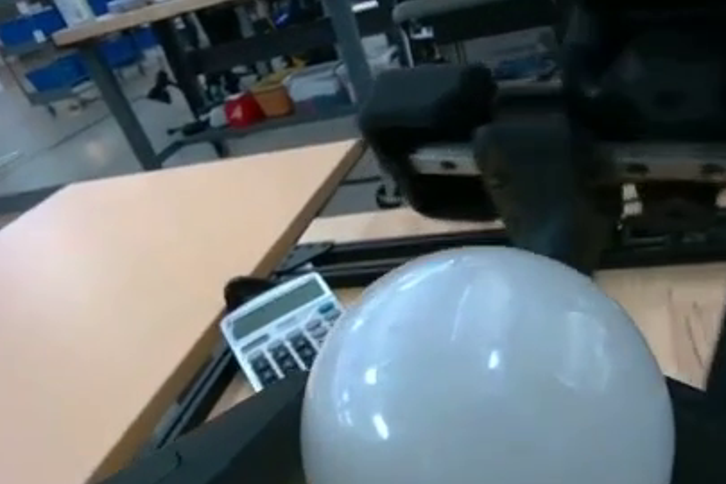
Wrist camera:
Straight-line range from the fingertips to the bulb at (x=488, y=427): 1.4 inches.
